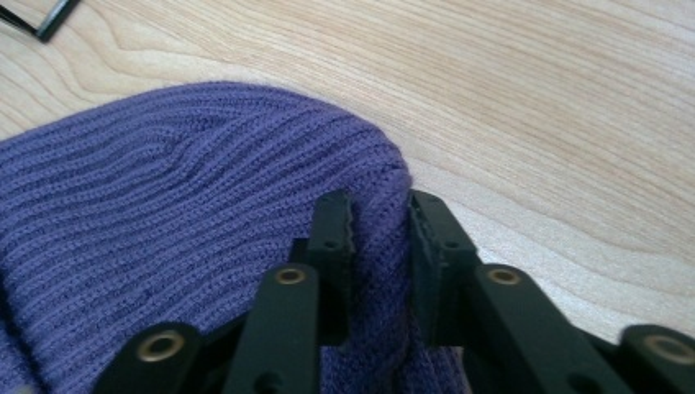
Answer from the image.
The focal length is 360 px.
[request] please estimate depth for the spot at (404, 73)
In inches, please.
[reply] 5
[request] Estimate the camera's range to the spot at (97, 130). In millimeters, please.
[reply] 137
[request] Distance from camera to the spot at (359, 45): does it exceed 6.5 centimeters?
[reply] Yes
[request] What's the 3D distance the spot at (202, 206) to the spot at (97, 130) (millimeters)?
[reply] 62
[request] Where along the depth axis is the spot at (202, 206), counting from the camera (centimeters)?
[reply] 11
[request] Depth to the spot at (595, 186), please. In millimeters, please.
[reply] 112
